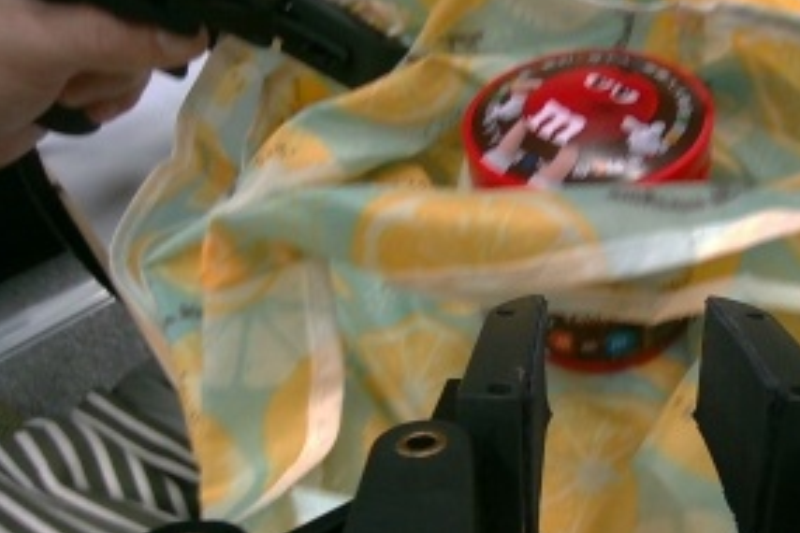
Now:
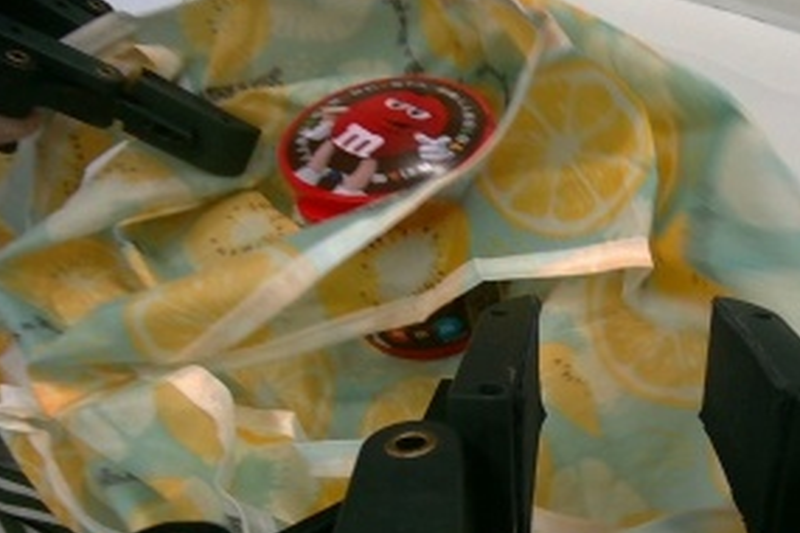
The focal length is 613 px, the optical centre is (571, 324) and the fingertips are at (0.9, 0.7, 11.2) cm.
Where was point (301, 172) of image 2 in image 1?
[487, 157]
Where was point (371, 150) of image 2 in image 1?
[572, 134]
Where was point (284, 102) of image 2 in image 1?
[465, 74]
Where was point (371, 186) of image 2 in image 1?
[569, 179]
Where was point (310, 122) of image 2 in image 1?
[497, 97]
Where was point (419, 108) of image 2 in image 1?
[626, 86]
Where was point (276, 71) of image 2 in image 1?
[479, 35]
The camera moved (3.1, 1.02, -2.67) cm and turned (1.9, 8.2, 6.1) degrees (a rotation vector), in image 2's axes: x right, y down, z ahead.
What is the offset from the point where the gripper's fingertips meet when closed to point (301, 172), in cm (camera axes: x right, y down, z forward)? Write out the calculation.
In image 1: (487, 157)
Lens distortion: small
Without the rotation = (487, 157) rotated by (-1.9, -8.2, -6.1) degrees = (380, 188)
Shift in x = 380 − 301 = 79 px
Pixels from centre = 380 − 571 = -191 px
Depth = (focal length × move right − pixels from centre × move ahead) ÷ shift = (613 × 3.1 − (-191) × (-2.67)) ÷ 79 = (1900.3 − 509.97) ÷ 79 = 1390.33 ÷ 79 = 17.6 cm
Right of the camera = (x − centre x) × depth ÷ focal length = (301 − 571) × 17.6 ÷ 613 = -7.8 cm
Down from the camera = (y − centre y) × depth ÷ focal length = (172 − 324) × 17.6 ÷ 613 = -4.4 cm
Offset = (right, down, depth) − fingertips = (-7.8, -4.4, 17.6) − (0.9, 0.7, 11.2) = (-8.7, -5.1, 6.4) cm
Would closing now pinch that exact spot? no
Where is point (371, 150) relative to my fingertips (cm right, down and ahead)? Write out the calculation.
In image 1: (572, 134)
Lens distortion: small
Without the rotation = (572, 134) rotated by (-1.9, -8.2, -6.1) degrees = (465, 160)
Shift in x = 465 − 371 = 94 px
Pixels from centre = 465 − 571 = -106 px
Depth = (focal length × move right − pixels from centre × move ahead) ÷ shift = (613 × 3.1 − (-106) × (-2.67)) ÷ 94 = (1900.3 − 283.02) ÷ 94 = 1617.28 ÷ 94 = 17.2 cm
Right of the camera = (x − centre x) × depth ÷ focal length = (371 − 571) × 17.2 ÷ 613 = -5.6 cm
Down from the camera = (y − centre y) × depth ÷ focal length = (150 − 324) × 17.2 ÷ 613 = -4.9 cm
Offset = (right, down, depth) − fingertips = (-5.6, -4.9, 17.2) − (0.9, 0.7, 11.2) = (-6.5, -5.6, 6.0) cm
Would closing now pinch that exact spot? no
